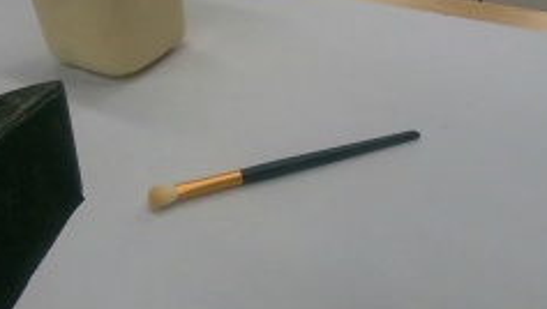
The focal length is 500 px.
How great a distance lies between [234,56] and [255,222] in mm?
176

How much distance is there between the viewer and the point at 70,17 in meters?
0.33

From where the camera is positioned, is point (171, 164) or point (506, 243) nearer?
point (506, 243)

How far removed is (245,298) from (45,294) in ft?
0.28

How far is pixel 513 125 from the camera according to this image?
29.7 cm

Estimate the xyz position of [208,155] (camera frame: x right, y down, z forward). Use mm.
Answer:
(-36, 0, 287)

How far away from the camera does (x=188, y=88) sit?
34.6 cm

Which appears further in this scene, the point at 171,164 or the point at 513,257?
the point at 171,164

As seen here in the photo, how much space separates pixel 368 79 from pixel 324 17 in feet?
0.37

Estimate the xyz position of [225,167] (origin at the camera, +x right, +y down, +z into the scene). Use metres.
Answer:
(-0.026, 0.006, 0.278)

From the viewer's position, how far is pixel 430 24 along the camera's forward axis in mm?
421

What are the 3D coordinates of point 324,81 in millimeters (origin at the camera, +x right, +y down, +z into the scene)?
(36, -51, 348)

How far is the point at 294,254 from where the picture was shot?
22.7 centimetres

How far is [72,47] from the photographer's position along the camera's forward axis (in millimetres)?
349

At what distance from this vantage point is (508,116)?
30.4 centimetres

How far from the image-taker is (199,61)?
377 mm

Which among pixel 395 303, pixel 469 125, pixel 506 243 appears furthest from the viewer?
pixel 469 125

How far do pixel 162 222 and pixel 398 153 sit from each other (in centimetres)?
13.2

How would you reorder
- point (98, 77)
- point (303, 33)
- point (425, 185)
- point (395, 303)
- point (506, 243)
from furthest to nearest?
point (303, 33), point (98, 77), point (425, 185), point (506, 243), point (395, 303)

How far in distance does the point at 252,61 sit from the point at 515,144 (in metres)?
0.19

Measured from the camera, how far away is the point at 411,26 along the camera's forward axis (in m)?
0.42

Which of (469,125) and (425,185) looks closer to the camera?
(425,185)

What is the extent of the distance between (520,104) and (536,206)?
9.7 centimetres
